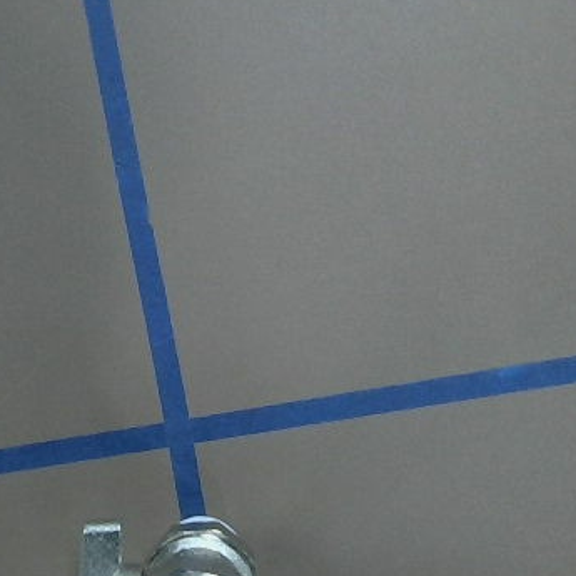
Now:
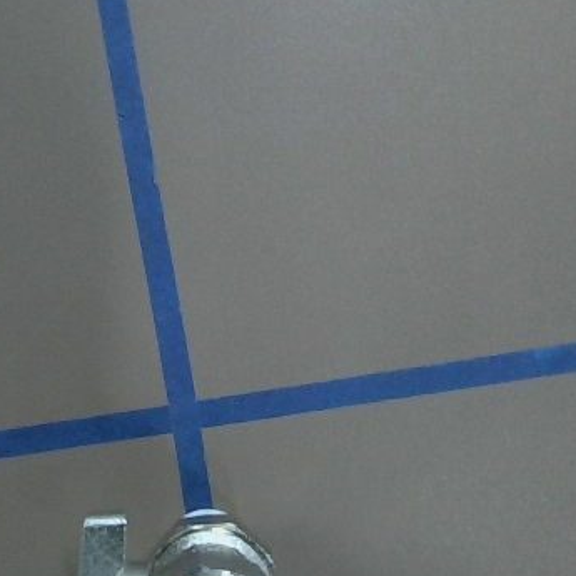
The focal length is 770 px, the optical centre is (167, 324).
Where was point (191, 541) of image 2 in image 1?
[180, 546]
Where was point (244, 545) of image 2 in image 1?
[229, 549]
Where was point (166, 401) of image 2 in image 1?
[161, 419]
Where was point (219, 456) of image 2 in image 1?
[211, 468]
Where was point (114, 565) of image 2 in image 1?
[110, 567]
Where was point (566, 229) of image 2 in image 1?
[528, 257]
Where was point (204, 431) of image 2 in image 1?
[197, 446]
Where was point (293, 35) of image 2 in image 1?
[271, 86]
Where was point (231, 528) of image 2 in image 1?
[217, 534]
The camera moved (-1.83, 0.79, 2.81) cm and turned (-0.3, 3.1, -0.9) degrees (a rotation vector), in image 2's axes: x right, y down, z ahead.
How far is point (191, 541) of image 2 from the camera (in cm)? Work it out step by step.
Match in image 1: (180, 546)
Lens distortion: small
With the camera's turn undone = (180, 546) rotated by (0.3, -3.1, 0.9) degrees = (135, 542)
Shift in x = 135 - 191 = -56 px
Pixels from centre = 135 - 167 = -32 px
Depth = (focal length * move right - pixels from centre * move ahead) / shift = (770 * (-1.83) - (-32) * 2.81) / (-56) = (-1409.1 - (-89.92)) / (-56) = -1319.18 / (-56) = 23.6 cm
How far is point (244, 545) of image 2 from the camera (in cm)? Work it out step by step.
Match in image 1: (229, 549)
Lens distortion: small
With the camera's turn undone = (229, 549) rotated by (0.3, -3.1, 0.9) degrees = (184, 545)
Shift in x = 184 - 244 = -60 px
Pixels from centre = 184 - 167 = 17 px
Depth = (focal length * move right - pixels from centre * move ahead) / shift = (770 * (-1.83) - 17 * 2.81) / (-60) = (-1409.1 - 47.77) / (-60) = -1456.87 / (-60) = 24.3 cm
